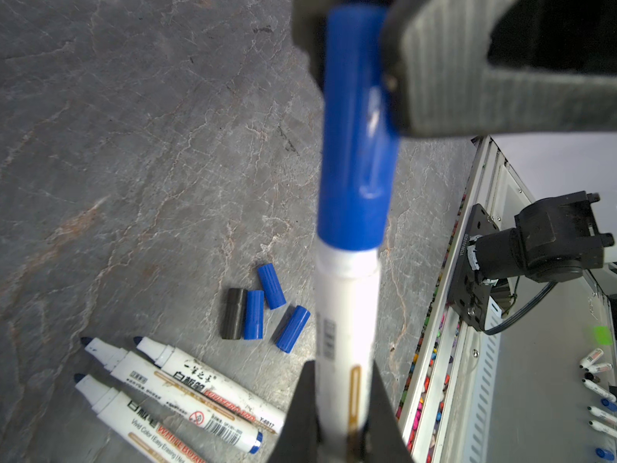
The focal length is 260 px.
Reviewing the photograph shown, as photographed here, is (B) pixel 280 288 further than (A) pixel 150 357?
Yes

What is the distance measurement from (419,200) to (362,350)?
345 millimetres

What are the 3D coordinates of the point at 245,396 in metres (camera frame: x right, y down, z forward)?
(-0.043, 0.107, 0.187)

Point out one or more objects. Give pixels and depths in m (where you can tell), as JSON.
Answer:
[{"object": "white pen", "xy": [345, 321]}, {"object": "black cap", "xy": [234, 307], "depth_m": 0.198}, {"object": "blue pen cap", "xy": [354, 140]}]

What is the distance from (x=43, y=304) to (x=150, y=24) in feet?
0.73

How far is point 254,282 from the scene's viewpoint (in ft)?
0.73

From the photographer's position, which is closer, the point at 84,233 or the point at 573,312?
the point at 84,233

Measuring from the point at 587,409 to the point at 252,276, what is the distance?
0.64 metres

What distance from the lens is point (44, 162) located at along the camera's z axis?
18.4 centimetres

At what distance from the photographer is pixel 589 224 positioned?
24.8cm

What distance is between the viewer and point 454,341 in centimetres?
31.8

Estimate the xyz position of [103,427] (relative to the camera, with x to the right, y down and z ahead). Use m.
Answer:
(-0.116, 0.105, 0.163)

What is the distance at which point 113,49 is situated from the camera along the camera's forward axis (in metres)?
0.22

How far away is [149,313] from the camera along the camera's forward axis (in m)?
0.19

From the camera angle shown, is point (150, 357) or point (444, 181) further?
point (444, 181)

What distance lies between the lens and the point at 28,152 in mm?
181

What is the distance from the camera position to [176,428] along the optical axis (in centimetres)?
17.7

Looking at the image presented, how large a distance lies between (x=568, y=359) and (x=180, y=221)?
2.183ft
